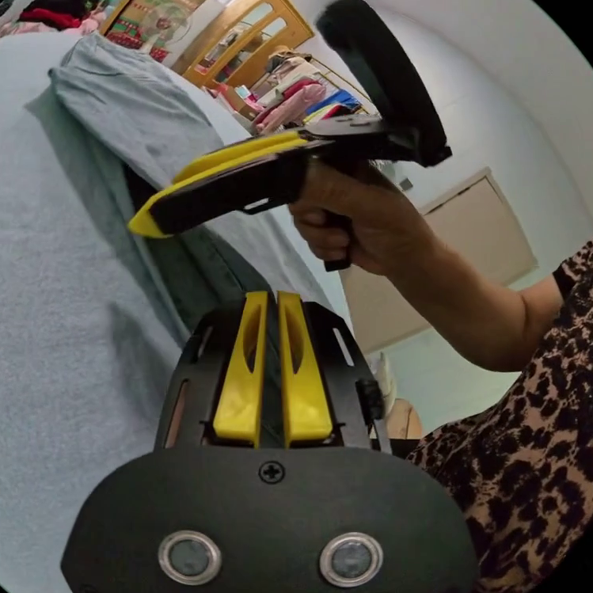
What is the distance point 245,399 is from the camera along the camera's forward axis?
6.8 centimetres

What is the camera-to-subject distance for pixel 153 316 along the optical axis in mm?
154

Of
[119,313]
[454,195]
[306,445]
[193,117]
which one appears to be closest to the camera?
[306,445]

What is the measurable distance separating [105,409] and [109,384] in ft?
0.057

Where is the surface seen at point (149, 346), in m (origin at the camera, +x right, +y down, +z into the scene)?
(-0.108, 0.037, 0.140)

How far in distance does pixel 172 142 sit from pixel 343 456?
0.392 metres

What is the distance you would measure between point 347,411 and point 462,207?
7.617 feet

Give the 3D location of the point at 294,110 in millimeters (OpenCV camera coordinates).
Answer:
(26, -1724, 1661)

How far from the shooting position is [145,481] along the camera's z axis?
0.117 feet

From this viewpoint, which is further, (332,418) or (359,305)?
(359,305)

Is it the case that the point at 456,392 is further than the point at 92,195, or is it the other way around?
the point at 456,392

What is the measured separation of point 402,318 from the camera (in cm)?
200.1

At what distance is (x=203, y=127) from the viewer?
0.342 meters

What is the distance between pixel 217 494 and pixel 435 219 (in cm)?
228.9

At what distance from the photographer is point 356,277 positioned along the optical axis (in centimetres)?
223.3

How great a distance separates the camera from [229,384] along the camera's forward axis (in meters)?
0.072

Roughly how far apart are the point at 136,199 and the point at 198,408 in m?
0.205

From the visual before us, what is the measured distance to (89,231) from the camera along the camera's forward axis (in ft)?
0.454

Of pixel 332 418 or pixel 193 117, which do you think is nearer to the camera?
pixel 332 418

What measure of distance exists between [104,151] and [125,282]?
0.503 ft

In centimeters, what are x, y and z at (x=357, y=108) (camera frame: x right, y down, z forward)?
(58.5, -164.4, 153.8)

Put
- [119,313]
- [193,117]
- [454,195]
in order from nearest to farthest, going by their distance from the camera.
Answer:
[119,313]
[193,117]
[454,195]

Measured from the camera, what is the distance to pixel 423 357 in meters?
1.884
